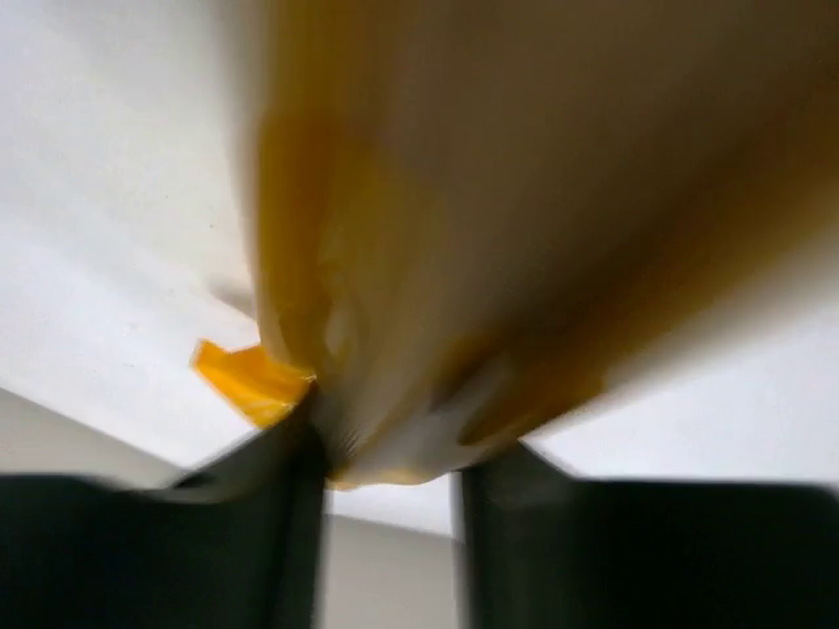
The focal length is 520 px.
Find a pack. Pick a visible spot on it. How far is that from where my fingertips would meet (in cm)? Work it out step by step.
Where the fingertips would meet: pixel (398, 377), depth ≈ 14.9 cm
Pack: pixel (459, 197), depth ≈ 8.8 cm
Ahead = object depth - fingertip depth = 8.8 - 14.9 = -6.1 cm
Right of the fingertips ≈ 1.3 cm
Down from the fingertips ≈ -3.8 cm
Straight-line distance = √(ahead² + right² + down²) = √((-6.1)² + 1.3² + (-3.8)²) = 7.3 cm
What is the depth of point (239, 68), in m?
0.084
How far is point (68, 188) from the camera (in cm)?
12.8
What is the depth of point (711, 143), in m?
0.071
